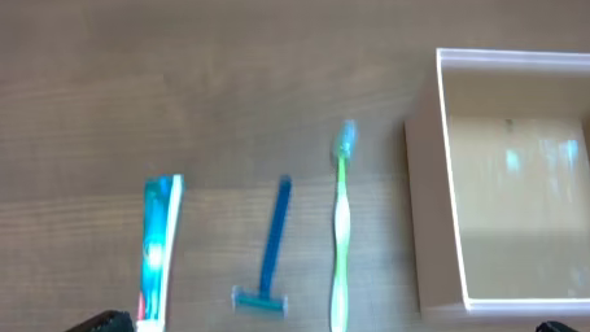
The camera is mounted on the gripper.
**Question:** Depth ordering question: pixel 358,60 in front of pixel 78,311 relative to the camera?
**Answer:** No

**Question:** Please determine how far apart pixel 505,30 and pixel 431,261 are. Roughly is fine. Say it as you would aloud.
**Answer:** Twenty-nine centimetres

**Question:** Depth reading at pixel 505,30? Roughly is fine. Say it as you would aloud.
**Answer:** Forty-four centimetres

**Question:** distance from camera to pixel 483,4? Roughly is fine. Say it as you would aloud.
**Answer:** Forty-six centimetres

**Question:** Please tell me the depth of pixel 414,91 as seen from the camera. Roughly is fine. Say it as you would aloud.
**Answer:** Forty-two centimetres

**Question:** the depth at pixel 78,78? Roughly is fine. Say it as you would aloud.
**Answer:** Forty-two centimetres

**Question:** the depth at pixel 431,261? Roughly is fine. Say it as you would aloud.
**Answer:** Thirty-one centimetres

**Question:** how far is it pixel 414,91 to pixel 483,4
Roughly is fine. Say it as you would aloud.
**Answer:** Fourteen centimetres

